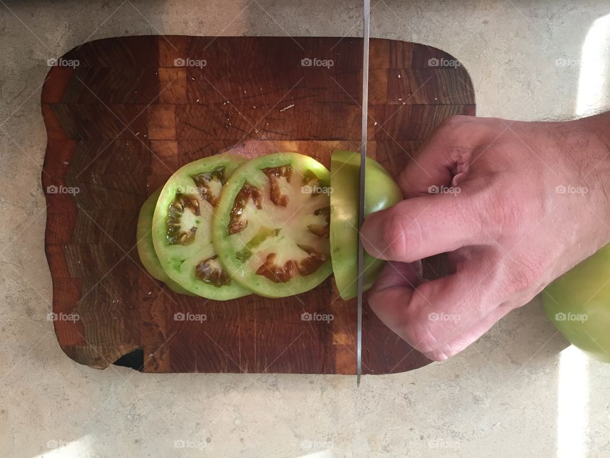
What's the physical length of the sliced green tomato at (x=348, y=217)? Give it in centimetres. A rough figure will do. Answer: 8
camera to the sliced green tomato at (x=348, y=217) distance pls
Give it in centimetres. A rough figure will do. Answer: 40
